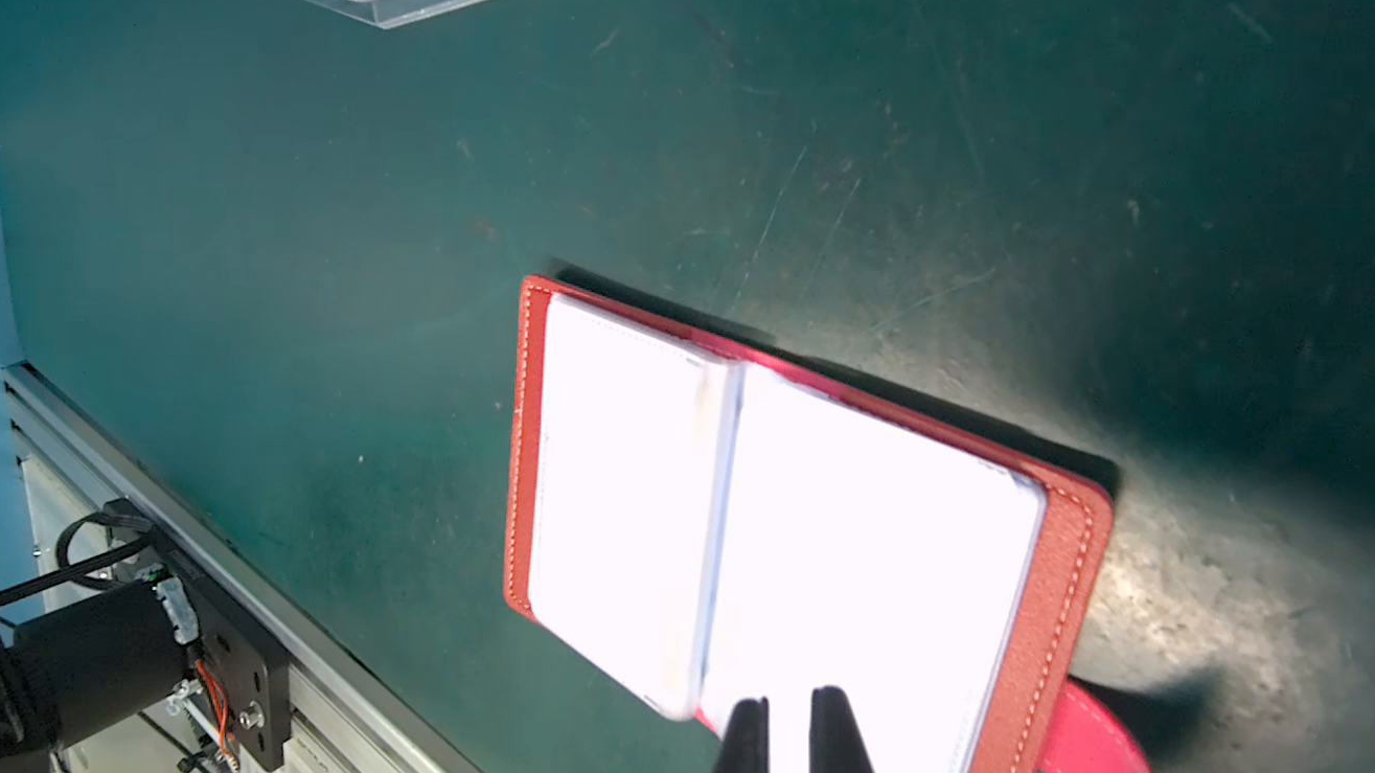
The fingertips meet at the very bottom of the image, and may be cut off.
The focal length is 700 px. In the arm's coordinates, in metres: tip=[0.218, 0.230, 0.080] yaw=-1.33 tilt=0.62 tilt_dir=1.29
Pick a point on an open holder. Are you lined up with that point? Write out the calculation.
Open holder: at (1048, 621)
Where the gripper would land if it went straight down: (922, 562)
Gap right in the image ≈ 0.025 m
Gap up in the image ≈ -0.006 m
Image right, in the arm's axes = (cos(yaw), sin(yaw)) = (cos(-1.33), sin(-1.33)) = (0.238, -0.971)
Image up, in the arm's axes = (-sin(yaw), cos(yaw)) = (0.971, 0.238)
Move = gap right × image right + gap up × image up = 0.025 × (0.238, -0.971) + (-0.006) × (0.971, 0.238) = (0.000, -0.026) m
Goal = tip + move = (0.218, 0.230) + (0.000, -0.026) = (0.218, 0.204) m
Length of the move = √(0.000² + (-0.026)²) = 0.026 m
Lined up (within 0.02 m)? 0.026 ≥ 0.02, so no
